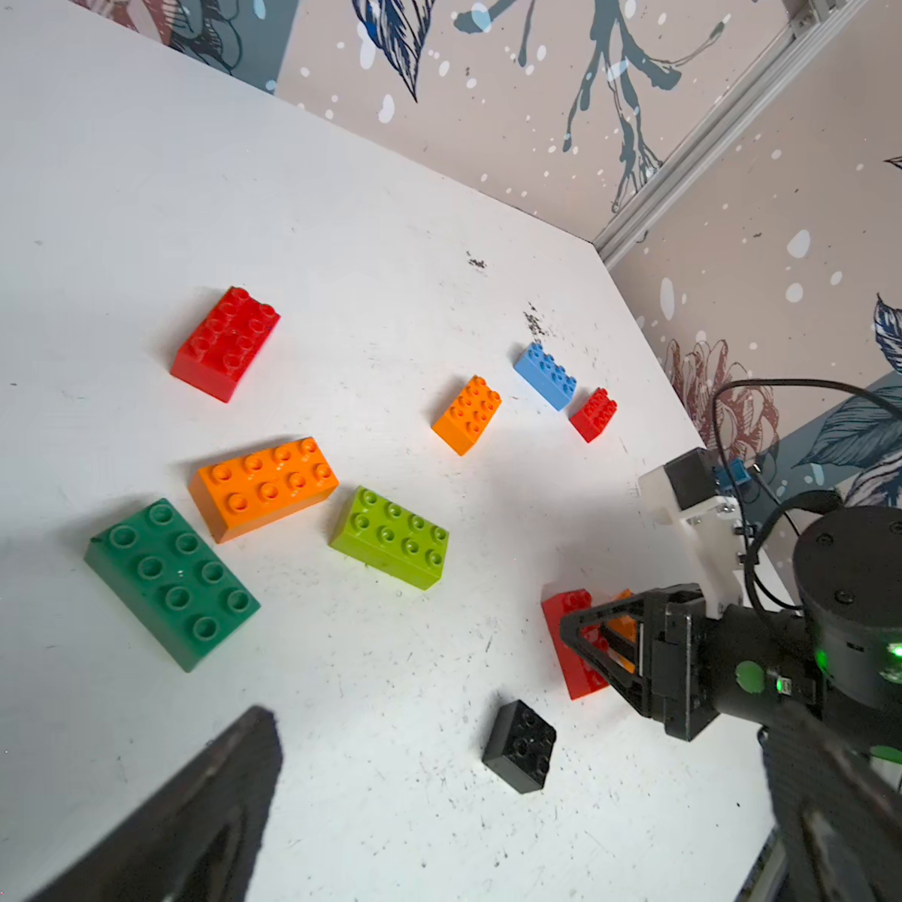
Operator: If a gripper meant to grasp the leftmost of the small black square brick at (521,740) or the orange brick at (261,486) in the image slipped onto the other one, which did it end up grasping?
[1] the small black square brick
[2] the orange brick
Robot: [1]
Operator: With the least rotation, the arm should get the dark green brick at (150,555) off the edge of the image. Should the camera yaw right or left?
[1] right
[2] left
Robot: [1]
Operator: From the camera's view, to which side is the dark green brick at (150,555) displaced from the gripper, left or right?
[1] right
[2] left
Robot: [2]
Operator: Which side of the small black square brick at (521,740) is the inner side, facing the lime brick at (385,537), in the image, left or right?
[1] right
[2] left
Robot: [2]
